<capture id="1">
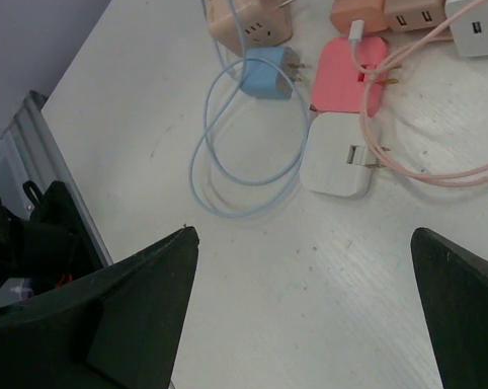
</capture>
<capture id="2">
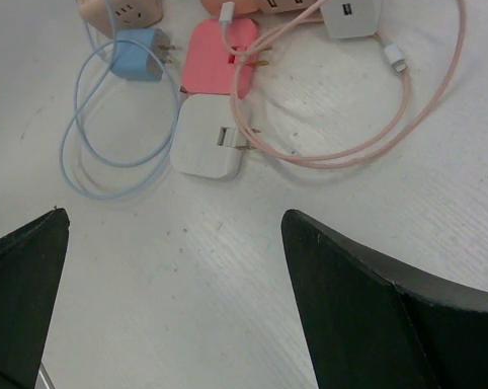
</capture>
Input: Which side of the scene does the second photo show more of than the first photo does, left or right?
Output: Right
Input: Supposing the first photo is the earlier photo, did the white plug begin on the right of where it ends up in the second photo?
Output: Yes
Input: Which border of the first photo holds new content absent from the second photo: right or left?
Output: Left
